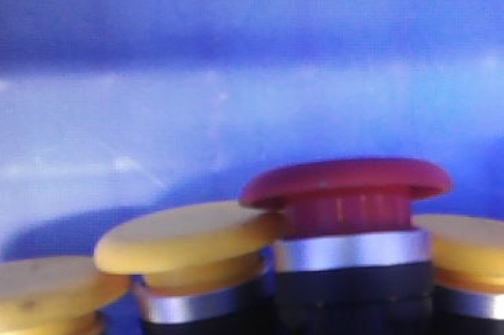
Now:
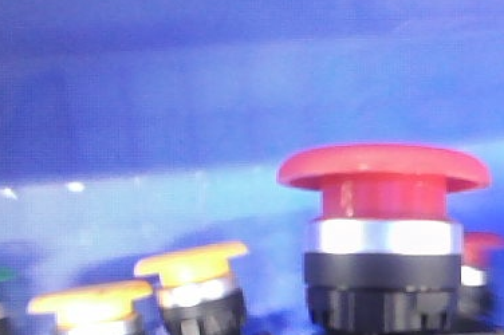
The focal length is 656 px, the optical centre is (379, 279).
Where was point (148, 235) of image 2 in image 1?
[126, 175]
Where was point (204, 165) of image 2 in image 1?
[219, 60]
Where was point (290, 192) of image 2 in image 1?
[360, 115]
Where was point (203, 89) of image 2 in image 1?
out of view
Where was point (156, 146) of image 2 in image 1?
[137, 21]
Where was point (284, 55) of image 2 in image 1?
out of view
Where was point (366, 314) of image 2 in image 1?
moved
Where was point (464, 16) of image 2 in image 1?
out of view
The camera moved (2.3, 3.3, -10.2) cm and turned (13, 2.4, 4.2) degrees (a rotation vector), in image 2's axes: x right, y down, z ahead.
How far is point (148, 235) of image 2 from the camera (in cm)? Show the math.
Match in image 1: (126, 175)
Lens distortion: small
Corrected for the turn = (126, 175) rotated by (-13, -2.4, -4.2) degrees = (94, 344)
Parallax in y = 344 - 235 = 109 px
Pixels from centre = 344 - 279 = 65 px
Depth = (focal length * move down - pixels from centre * move ahead) / parallax = (656 * 3.3 - 65 * (-10.2)) / 109 = (2164.8 - (-663)) / 109 = 2827.8 / 109 = 25.9 cm
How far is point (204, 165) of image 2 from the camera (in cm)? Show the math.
Match in image 1: (219, 60)
Lens distortion: small
Corrected for the turn = (219, 60) rotated by (-13, -2.4, -4.2) degrees = (188, 227)
Parallax in y = 227 - 165 = 62 px
Pixels from centre = 227 - 279 = -52 px
Depth = (focal length * move down - pixels from centre * move ahead) / parallax = (656 * 3.3 - (-52) * (-10.2)) / 62 = (2164.8 - 530.4) / 62 = 1634.4 / 62 = 26.4 cm
